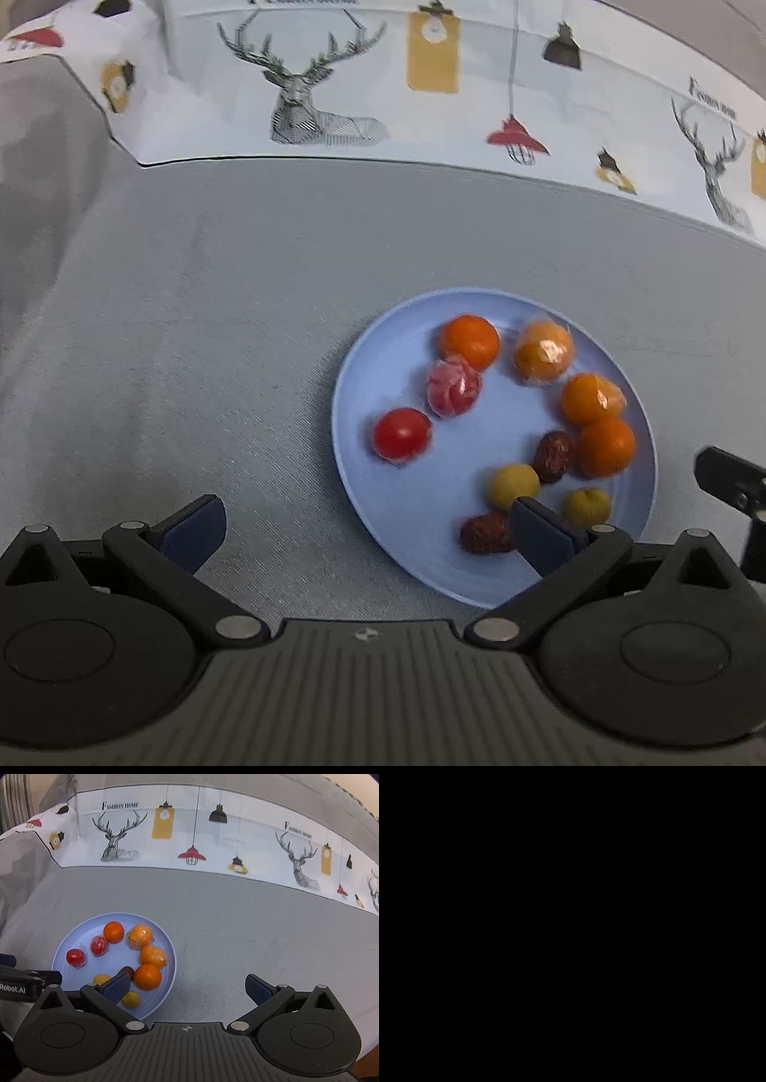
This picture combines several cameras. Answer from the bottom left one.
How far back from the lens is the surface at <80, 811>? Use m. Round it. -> Around 0.43 m.
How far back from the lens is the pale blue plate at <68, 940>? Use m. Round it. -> Around 0.26 m.
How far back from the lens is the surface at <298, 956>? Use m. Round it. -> Around 0.30 m.
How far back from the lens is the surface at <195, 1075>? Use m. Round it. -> Around 0.04 m.
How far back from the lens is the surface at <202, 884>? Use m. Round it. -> Around 0.42 m.
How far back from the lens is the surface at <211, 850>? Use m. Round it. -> Around 0.49 m.
